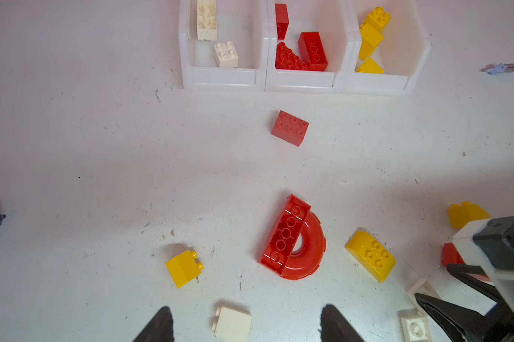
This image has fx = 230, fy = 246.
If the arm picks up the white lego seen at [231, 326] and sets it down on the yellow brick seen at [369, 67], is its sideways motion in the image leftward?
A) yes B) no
B) no
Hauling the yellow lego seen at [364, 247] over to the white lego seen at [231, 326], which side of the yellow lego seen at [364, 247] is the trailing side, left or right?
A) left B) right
B) right
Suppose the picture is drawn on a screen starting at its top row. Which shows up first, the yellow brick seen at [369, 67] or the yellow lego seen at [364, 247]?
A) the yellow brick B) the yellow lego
A) the yellow brick
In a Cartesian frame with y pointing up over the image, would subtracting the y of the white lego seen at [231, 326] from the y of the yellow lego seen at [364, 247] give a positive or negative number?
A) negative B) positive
B) positive
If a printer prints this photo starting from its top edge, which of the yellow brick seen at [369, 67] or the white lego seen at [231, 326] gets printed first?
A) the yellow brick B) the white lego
A) the yellow brick
